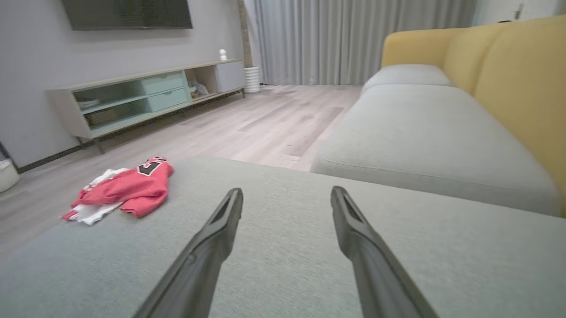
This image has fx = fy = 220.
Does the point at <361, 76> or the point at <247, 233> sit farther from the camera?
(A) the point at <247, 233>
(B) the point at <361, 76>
(B)
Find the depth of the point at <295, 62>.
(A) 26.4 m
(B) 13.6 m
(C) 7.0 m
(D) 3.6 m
(D)
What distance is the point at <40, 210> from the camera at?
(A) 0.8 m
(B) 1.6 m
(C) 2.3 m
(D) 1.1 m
(D)
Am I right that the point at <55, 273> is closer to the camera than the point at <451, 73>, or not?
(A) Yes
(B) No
(A)
